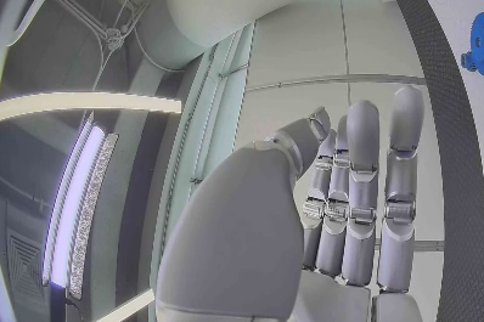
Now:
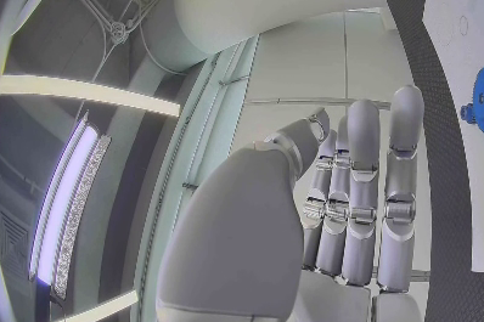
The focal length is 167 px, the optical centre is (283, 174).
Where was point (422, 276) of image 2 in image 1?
[434, 246]
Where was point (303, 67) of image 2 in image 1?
[302, 48]
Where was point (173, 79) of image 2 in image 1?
[172, 77]
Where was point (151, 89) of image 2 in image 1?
[151, 89]
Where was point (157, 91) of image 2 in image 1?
[158, 91]
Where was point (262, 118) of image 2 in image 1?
[264, 103]
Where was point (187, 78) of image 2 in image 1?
[187, 74]
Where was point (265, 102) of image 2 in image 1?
[267, 87]
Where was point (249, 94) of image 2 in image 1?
[250, 82]
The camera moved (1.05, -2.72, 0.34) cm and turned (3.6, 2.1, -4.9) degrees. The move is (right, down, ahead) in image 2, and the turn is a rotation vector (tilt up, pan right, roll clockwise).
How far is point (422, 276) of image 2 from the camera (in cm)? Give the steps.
Match in image 1: (434, 246)
Lens distortion: too large to triangulate
Depth ≈ 65.7 cm
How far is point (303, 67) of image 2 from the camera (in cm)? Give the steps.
Match in image 1: (302, 48)
Lens distortion: too large to triangulate
Depth ≈ 121.5 cm
